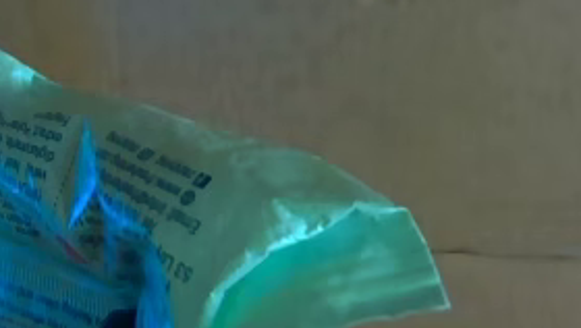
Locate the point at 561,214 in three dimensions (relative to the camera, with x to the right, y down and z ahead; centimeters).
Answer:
(9.4, 1.7, 25.5)

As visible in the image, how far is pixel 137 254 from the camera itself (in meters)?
0.088

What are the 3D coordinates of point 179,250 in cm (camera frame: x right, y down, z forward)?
(-1.4, 1.0, 8.2)

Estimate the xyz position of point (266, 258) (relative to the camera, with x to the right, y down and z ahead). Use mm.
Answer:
(-3, 11, 82)

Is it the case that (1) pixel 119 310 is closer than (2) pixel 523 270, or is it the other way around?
(1) pixel 119 310

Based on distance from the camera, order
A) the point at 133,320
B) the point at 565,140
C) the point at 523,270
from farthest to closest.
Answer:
the point at 523,270
the point at 565,140
the point at 133,320

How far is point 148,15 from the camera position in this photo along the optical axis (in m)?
0.233

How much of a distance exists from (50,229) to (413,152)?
171 mm

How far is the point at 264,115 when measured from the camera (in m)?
0.248

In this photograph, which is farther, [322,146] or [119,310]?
[322,146]

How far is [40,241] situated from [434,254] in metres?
0.193

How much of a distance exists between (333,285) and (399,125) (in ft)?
0.537

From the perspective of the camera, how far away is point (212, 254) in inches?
3.20

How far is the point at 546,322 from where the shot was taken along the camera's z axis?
0.278m

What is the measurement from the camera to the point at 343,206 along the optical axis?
8.7 centimetres

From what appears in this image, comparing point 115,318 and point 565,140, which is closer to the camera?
point 115,318

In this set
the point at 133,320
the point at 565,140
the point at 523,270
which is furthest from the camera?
the point at 523,270

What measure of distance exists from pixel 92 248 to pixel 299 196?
0.104 feet

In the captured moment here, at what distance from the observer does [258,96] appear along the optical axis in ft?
0.804

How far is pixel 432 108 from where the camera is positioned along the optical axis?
9.50 inches

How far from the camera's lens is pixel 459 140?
0.246 meters

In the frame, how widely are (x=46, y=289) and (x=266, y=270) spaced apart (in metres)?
0.041

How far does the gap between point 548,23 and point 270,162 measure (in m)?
0.161
